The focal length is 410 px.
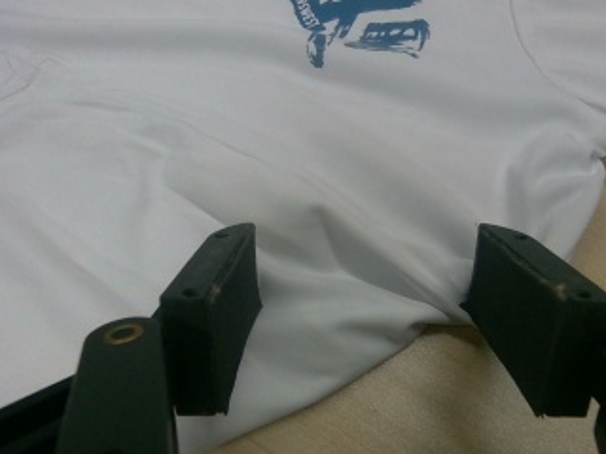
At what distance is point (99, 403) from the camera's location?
52 mm

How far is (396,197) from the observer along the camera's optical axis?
106mm

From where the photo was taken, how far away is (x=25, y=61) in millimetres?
158

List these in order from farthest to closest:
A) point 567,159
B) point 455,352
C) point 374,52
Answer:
point 374,52
point 567,159
point 455,352

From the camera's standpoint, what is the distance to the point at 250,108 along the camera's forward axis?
137mm

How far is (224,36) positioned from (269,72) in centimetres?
2.7

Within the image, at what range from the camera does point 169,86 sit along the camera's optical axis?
0.148 metres

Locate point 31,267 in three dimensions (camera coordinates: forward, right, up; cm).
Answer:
(10.0, -6.4, -1.0)

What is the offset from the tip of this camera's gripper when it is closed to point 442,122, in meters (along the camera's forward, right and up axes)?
(0.017, 0.029, 0.040)

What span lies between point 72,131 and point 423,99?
4.42 inches

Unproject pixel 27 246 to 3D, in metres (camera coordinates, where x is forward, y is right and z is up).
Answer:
(0.103, -0.066, -0.005)

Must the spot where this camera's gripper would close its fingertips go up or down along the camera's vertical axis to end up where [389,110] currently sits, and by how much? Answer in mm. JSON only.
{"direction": "up", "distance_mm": 45}

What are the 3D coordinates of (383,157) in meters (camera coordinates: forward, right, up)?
(0.115, 0.023, 0.020)

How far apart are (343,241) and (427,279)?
0.070ft

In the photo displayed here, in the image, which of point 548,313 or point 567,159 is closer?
point 548,313

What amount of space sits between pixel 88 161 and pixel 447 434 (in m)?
0.123

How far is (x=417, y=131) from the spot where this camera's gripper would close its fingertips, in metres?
0.045

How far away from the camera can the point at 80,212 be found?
0.355ft

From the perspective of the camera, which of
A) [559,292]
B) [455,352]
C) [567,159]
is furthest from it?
[567,159]

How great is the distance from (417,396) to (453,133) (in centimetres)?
7.9

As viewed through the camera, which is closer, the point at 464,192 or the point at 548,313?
the point at 548,313

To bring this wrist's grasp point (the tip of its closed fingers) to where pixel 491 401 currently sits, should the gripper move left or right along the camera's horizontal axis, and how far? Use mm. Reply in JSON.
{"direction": "right", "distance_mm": 27}

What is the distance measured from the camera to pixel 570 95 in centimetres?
12.7

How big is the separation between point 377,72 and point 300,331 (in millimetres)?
97

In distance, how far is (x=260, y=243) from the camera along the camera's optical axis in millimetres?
101

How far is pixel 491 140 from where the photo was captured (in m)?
0.121

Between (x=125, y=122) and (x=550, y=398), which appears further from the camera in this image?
(x=125, y=122)
